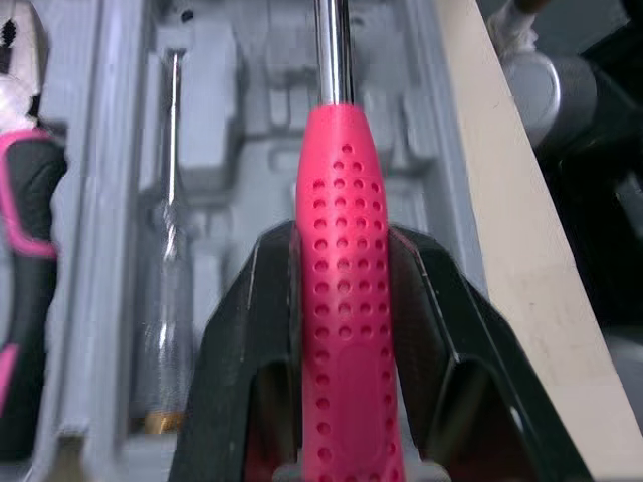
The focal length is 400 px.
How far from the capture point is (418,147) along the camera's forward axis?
5.37 inches

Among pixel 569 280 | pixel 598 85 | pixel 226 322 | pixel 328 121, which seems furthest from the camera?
pixel 598 85

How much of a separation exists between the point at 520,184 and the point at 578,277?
4.9cm

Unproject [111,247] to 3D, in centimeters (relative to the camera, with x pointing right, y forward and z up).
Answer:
(-6.2, 11.6, -0.2)

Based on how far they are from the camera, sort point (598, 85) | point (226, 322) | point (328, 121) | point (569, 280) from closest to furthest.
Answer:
point (226, 322) < point (328, 121) < point (569, 280) < point (598, 85)

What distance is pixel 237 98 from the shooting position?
14.0 centimetres

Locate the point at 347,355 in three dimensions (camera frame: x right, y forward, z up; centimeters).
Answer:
(0.5, 7.9, -2.3)

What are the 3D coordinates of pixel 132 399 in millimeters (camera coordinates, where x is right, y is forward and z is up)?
(-53, 109, -44)

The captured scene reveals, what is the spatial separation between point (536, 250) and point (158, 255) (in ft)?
0.51

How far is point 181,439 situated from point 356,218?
0.06 metres

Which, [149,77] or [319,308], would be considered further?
[149,77]

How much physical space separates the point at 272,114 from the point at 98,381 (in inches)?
4.04

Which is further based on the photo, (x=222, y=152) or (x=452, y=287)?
(x=222, y=152)

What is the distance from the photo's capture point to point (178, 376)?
0.376 feet

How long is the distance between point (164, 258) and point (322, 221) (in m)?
0.06

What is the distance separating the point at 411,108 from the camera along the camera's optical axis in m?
0.14

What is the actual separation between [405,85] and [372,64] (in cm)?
1.8

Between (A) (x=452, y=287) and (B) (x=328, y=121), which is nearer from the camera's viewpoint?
(A) (x=452, y=287)

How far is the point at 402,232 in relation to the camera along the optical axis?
0.08m

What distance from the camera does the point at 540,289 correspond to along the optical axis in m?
0.17

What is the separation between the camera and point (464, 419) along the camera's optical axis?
0.06 metres

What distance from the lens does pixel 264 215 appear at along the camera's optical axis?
5.52 inches

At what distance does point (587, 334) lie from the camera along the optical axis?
16.2cm
